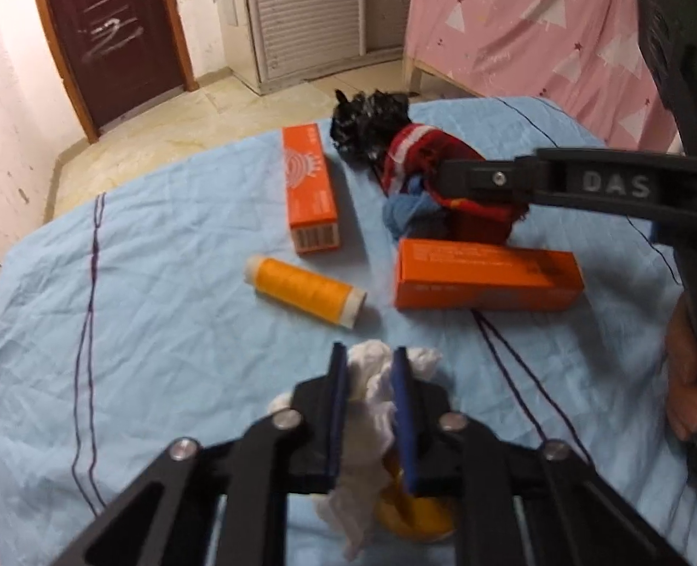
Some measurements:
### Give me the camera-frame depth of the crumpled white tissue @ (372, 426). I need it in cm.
Roughly 9.9 cm from the viewpoint.

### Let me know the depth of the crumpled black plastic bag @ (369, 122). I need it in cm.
Estimated at 18.0 cm.

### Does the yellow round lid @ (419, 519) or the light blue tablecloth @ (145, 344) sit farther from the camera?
The light blue tablecloth is the more distant one.

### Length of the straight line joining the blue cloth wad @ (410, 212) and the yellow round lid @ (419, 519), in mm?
I'd say 127 mm.

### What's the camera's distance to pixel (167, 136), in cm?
Close to 164.4 cm.

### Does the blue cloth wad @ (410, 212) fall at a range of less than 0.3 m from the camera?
Yes

